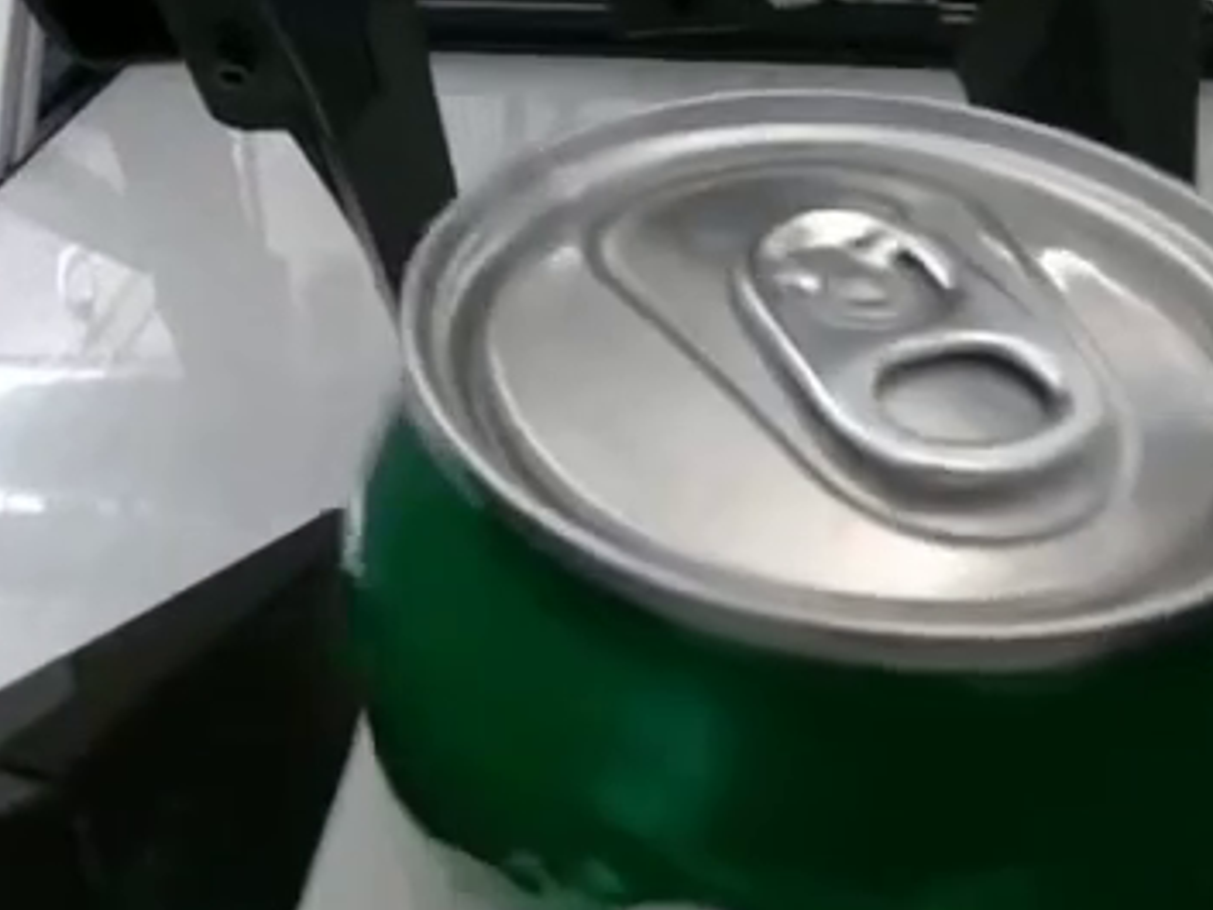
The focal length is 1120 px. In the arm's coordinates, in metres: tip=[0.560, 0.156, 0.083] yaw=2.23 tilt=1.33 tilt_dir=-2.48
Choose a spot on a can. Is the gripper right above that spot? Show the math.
Can: pixel (857, 523)
Going straight down, the gripper lands at: (753, 573)
Error right in the image ≈ 0.004 m
Error up in the image ≈ -0.024 m (measured parallel to the ground, though from here the point appears above the landing spot)
Image right, in the arm's axes = (cos(yaw), sin(yaw)) = (cos(2.23), sin(2.23)) = (-0.612, 0.790)
Image up, in the arm's axes = (-sin(yaw), cos(yaw)) = (-0.790, -0.612)
Move = error right × image right + error up × image up = 0.004 × (-0.612, 0.790) + (-0.024) × (-0.790, -0.612) = (0.017, 0.018) m
Target = tip + move = (0.560, 0.156) + (0.017, 0.018) = (0.577, 0.174) m
Length of the move = √(0.017² + 0.018²) = 0.025 m
Lined up (within 0.02 m)? 0.025 ≥ 0.02, so no
